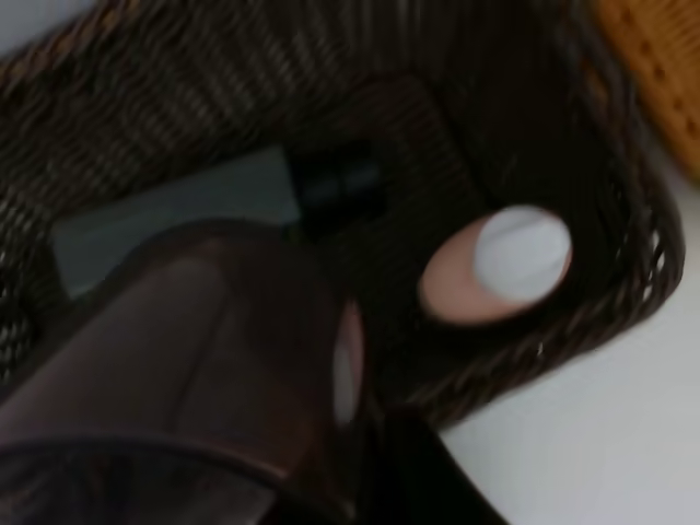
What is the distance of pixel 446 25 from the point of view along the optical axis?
0.352m

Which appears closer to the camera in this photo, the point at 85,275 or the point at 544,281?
the point at 544,281

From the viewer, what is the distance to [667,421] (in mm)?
327

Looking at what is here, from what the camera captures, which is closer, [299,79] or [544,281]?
[544,281]

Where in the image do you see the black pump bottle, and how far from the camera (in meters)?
(219, 202), 0.343 meters

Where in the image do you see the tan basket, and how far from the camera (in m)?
(656,66), 0.321 m

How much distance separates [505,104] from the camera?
0.337m

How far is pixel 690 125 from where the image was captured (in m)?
0.313

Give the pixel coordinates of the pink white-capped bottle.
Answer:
(498, 268)

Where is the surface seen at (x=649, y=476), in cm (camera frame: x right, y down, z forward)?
(14.6, 10.5, 32.5)

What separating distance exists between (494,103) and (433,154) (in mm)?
41

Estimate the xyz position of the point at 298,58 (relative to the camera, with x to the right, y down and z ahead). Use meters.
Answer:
(-0.028, -0.110, 0.366)

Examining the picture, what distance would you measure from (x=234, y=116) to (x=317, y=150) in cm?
5.2

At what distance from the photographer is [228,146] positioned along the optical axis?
0.374 meters

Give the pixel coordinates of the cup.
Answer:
(208, 350)

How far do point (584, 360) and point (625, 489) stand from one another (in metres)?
0.064

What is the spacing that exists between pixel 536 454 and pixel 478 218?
12.2cm

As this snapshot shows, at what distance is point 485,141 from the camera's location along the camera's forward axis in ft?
1.158

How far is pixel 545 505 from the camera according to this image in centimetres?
33.0

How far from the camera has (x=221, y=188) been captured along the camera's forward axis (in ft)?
1.131

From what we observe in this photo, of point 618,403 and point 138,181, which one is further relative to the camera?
point 138,181
